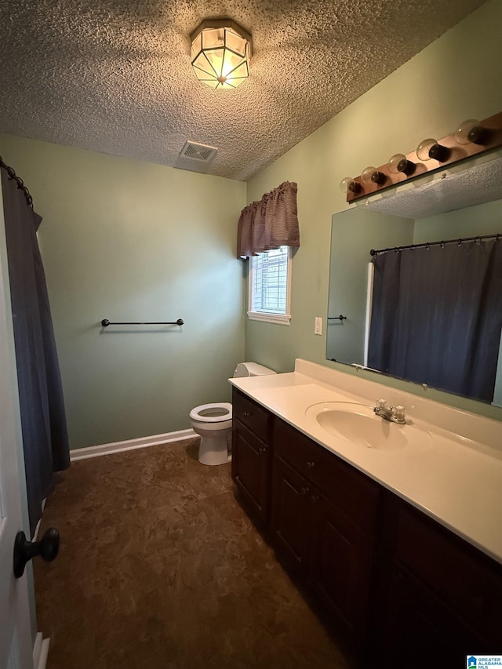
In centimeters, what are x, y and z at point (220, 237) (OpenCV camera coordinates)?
(-30, -95, 282)

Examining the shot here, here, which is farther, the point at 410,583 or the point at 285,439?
the point at 285,439

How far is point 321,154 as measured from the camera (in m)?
1.88

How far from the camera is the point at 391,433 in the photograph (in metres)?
1.31

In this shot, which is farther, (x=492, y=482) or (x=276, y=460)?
(x=276, y=460)

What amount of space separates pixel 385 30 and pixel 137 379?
2.72 meters

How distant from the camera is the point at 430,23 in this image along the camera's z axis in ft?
3.85

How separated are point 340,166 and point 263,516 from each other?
6.91 ft

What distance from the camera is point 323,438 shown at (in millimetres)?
1164

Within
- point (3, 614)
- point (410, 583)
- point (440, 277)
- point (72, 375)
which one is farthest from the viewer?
point (72, 375)

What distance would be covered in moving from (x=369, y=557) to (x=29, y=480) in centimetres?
169

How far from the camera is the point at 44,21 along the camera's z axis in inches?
47.2

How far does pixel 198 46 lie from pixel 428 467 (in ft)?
6.22

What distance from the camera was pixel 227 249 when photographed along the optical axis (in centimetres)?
286

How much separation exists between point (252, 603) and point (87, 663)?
0.67 metres

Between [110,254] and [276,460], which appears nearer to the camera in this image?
[276,460]

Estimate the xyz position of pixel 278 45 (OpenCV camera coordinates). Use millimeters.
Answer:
(123, -1313, 1310)

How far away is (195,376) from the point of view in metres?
2.87

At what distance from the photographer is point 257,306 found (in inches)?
113

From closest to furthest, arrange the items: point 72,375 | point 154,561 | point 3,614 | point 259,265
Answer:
point 3,614, point 154,561, point 72,375, point 259,265

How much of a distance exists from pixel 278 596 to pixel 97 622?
80cm

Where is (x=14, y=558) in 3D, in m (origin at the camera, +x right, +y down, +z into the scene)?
(-0.43, 0.41, 0.52)

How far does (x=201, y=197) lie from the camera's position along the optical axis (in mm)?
2693
